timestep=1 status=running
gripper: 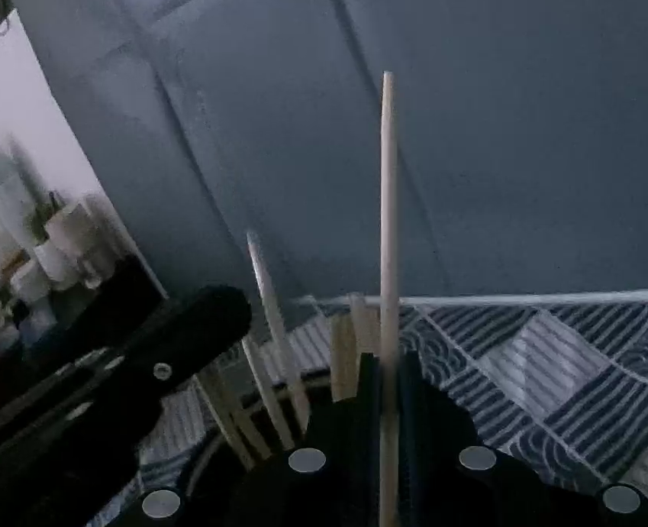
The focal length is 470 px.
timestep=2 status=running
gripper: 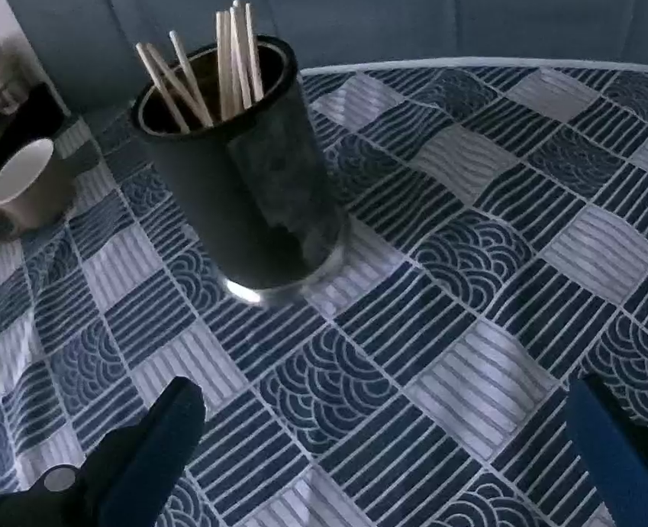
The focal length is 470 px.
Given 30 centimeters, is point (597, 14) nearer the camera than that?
No
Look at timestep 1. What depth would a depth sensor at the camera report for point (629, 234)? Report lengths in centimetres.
28.9
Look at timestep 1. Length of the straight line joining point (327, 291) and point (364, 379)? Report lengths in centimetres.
35.9
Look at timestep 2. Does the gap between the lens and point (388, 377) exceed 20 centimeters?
Yes
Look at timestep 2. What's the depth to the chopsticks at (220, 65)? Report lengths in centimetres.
29.6
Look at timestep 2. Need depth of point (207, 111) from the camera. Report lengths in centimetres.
30.7
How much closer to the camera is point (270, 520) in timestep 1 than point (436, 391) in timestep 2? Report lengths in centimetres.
22.5
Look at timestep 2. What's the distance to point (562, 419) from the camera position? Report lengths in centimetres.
25.9
